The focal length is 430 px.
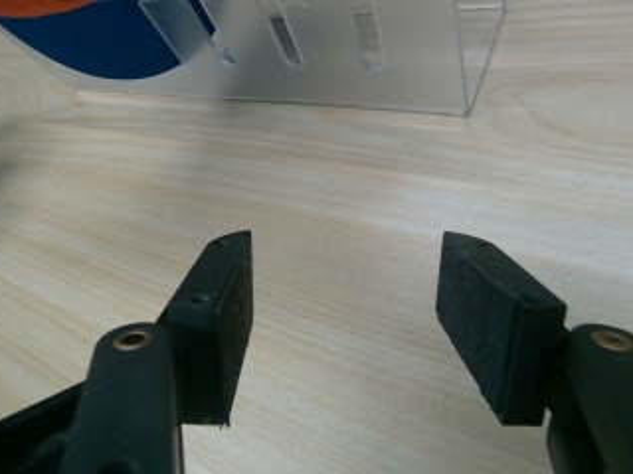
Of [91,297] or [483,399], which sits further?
[91,297]

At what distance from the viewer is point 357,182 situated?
0.624 feet

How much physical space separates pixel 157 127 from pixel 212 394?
0.234 metres

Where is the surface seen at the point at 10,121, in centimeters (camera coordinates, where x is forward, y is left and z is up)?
(34.5, 25.0, 9.5)

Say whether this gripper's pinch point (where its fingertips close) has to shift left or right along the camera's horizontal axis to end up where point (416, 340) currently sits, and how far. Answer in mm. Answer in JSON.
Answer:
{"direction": "right", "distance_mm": 27}

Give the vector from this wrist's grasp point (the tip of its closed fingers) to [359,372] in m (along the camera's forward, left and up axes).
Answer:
(0.039, -0.008, -0.041)

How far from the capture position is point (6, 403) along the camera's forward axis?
210 millimetres

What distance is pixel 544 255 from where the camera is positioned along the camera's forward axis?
5.70 inches

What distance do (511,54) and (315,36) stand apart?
3.37 inches

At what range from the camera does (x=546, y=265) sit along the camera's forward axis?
5.63 inches

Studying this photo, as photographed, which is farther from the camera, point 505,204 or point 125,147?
point 125,147

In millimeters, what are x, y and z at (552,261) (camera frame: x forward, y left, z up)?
(143, -78, -8)

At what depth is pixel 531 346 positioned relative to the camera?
7.1cm

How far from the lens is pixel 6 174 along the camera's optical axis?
0.309 m

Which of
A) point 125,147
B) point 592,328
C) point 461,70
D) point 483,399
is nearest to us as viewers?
point 592,328

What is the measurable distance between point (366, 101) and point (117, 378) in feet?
0.567

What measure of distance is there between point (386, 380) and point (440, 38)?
118 mm

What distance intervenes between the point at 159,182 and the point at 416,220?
6.00 inches

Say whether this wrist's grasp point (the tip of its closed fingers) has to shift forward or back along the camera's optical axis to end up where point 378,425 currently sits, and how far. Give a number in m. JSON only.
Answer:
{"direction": "forward", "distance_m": 0.029}

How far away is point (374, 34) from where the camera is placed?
0.167 meters

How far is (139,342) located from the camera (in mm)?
67

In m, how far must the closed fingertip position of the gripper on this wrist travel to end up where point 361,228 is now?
0.069

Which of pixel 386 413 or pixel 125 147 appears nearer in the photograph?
pixel 386 413

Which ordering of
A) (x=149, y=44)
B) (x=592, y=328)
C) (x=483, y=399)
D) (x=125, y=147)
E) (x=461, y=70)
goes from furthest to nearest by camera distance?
(x=125, y=147), (x=149, y=44), (x=461, y=70), (x=483, y=399), (x=592, y=328)

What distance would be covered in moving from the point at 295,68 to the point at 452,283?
13.9 centimetres

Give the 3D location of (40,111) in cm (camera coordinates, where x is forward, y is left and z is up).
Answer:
(33.5, 21.9, 10.0)

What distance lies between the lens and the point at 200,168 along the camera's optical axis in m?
0.237
